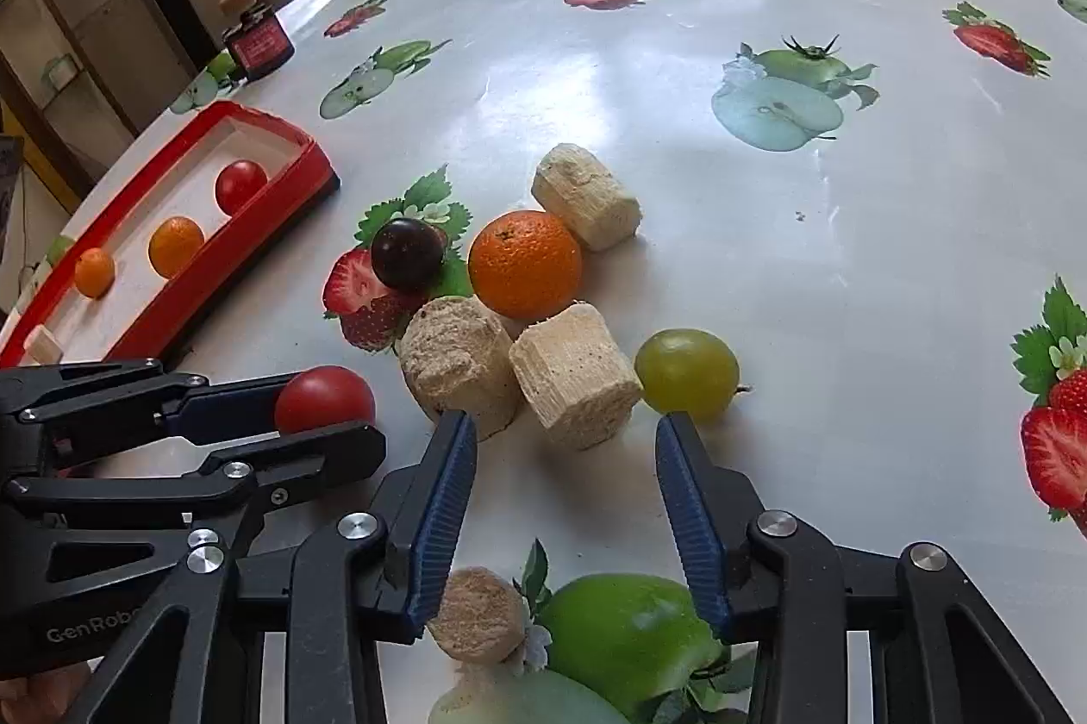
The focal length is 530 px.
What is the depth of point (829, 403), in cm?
13.6
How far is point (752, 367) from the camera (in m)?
0.149
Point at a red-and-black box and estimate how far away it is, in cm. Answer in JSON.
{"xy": [259, 42], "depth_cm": 39.8}
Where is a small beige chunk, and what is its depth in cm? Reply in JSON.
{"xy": [476, 610], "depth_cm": 10.8}
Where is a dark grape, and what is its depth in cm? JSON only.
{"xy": [408, 253], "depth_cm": 18.7}
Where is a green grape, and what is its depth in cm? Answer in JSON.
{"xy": [686, 371], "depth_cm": 13.2}
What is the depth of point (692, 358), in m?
0.133
